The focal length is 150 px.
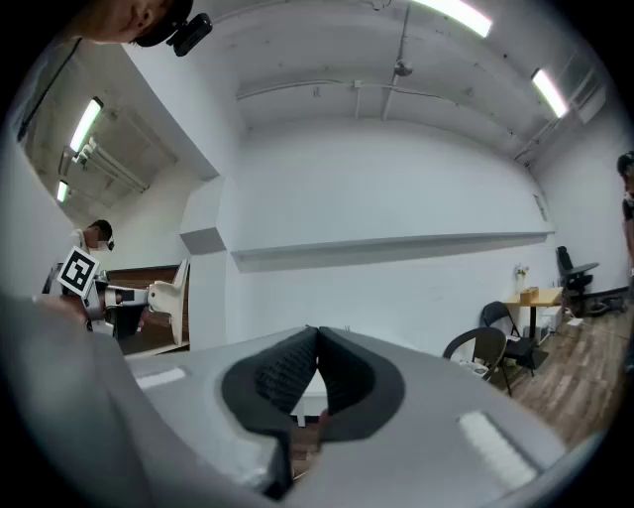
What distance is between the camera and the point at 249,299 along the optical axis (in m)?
1.162

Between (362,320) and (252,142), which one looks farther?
(252,142)

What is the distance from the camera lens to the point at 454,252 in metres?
1.150

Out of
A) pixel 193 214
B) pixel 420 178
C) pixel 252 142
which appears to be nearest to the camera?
pixel 193 214

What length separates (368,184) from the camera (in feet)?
3.892

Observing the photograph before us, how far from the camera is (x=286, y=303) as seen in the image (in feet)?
3.738

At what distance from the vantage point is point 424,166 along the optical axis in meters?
1.227

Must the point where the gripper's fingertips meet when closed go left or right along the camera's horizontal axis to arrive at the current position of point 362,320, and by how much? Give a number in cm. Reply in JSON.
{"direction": "right", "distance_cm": 34.2}

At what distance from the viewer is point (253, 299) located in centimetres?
116.1

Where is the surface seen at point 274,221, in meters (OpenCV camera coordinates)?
(-0.343, -0.246, 1.138)

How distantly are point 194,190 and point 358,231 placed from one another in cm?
149.0

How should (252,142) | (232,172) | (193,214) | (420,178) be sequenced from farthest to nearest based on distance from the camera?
(252,142) → (232,172) → (420,178) → (193,214)

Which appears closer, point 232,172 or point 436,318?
point 436,318

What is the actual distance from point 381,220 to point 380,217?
0.026 meters

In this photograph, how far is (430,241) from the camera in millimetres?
1192

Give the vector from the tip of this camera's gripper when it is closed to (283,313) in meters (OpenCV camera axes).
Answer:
(-0.267, 0.421, 1.013)

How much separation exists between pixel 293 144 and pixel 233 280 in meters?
1.471

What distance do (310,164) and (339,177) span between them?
12.33 inches

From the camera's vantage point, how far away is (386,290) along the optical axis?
111.6cm

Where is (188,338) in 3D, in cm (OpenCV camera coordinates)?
(-109.0, 72.1, 91.8)

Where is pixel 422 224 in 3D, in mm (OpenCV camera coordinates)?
(841, -229, 1060)

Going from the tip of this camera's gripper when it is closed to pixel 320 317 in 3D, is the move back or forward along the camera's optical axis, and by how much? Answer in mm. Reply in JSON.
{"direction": "forward", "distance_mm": 988}

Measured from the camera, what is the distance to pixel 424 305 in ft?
3.473

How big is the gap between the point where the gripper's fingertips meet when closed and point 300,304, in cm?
108.9

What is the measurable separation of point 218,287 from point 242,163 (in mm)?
1277

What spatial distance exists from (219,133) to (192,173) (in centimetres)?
49.3

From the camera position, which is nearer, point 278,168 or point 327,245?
point 327,245
